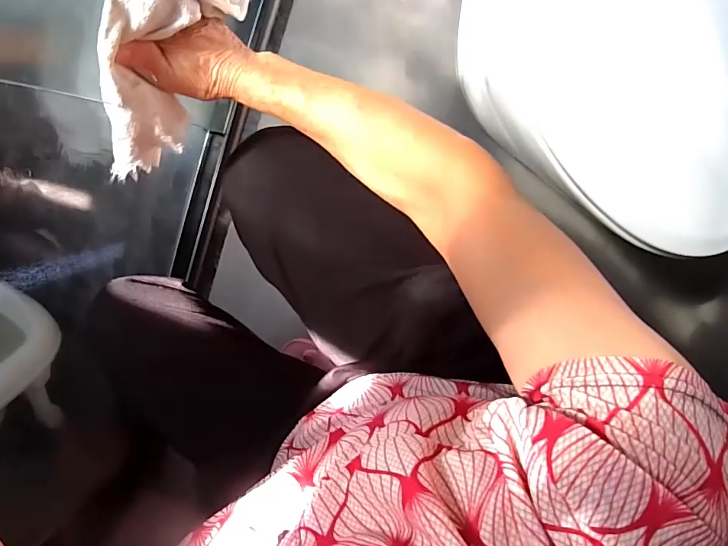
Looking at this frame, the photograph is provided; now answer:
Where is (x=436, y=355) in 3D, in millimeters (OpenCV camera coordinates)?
(65, 69, 399)

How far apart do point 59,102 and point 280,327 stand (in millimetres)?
501

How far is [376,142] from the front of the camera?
1.047ft

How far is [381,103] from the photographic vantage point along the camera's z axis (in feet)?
1.057

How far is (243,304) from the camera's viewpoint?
0.732m

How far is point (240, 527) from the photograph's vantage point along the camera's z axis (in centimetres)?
21.1

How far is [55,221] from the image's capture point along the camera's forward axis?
2.254 feet

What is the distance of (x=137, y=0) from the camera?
27.7 cm

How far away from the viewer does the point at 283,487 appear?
0.237 meters

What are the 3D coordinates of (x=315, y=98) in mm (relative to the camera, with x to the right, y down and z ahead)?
(-31, -128, 330)

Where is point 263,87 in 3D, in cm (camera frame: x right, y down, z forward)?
(-7.2, -14.4, 33.9)

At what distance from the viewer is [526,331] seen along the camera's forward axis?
21.5 centimetres

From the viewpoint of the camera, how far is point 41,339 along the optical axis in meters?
0.613
